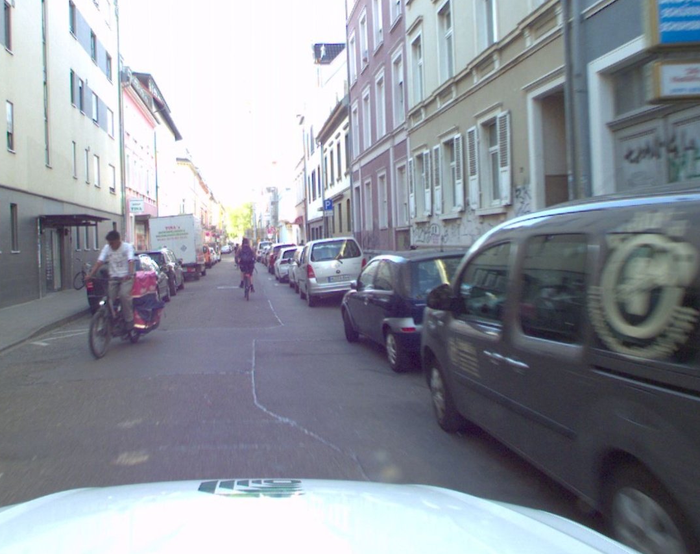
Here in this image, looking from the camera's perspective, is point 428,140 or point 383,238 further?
point 383,238

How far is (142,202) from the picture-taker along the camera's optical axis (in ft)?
112

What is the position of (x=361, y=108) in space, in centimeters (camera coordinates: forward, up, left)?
(2800, 741, -29)

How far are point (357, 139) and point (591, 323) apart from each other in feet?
90.7

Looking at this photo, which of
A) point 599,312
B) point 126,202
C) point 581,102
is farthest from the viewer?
point 126,202

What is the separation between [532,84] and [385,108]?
12.0 m

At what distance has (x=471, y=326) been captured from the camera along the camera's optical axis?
4661 mm

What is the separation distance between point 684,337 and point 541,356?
1006 millimetres

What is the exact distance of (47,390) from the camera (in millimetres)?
6723

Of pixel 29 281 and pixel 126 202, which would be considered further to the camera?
pixel 126 202

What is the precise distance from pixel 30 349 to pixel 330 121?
26.9 metres

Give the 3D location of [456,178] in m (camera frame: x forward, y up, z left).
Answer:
(15.92, 2.39, -2.43)

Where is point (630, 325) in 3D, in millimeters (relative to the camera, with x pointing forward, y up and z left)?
(2857, -188, -1118)

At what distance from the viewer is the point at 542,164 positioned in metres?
12.1

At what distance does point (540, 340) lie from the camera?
356 centimetres

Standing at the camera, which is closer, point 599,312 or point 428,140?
point 599,312

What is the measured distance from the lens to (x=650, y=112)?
8.98m

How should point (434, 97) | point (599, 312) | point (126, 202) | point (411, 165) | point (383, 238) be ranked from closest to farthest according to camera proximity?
point (599, 312) < point (434, 97) < point (411, 165) < point (383, 238) < point (126, 202)

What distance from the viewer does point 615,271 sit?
297cm

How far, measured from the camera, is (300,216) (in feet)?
178

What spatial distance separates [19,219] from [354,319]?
39.8 ft

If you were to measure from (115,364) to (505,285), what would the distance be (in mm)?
5921

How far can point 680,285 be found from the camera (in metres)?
2.62
